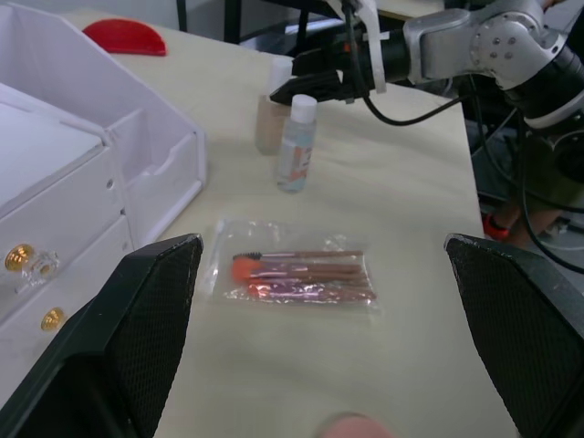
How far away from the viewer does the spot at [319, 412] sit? Approximately 23.0 centimetres.
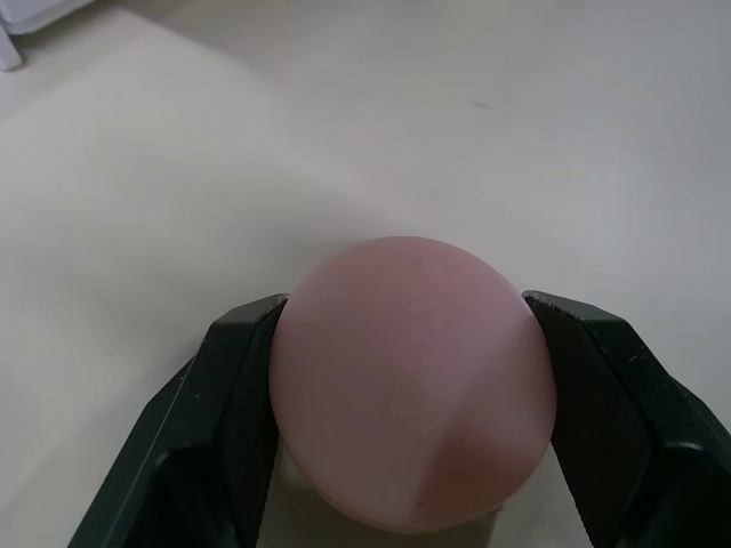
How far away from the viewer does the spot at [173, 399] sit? Approximately 6.3 centimetres.
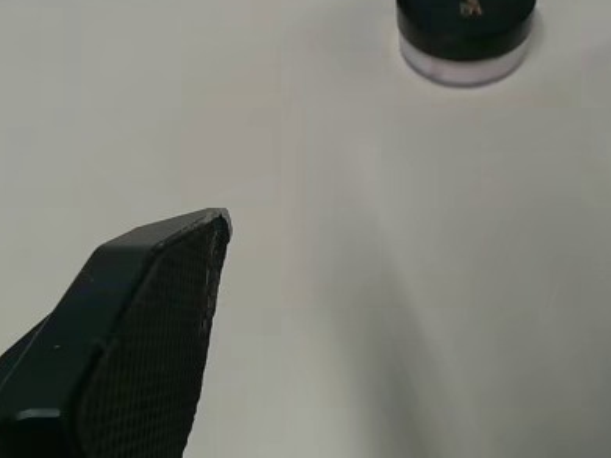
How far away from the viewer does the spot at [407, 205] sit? Approximately 20.7 centimetres.
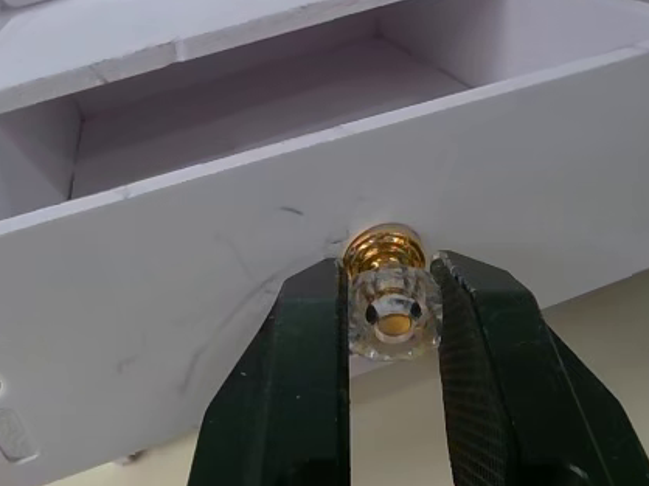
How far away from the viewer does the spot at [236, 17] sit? Approximately 15.1 centimetres.
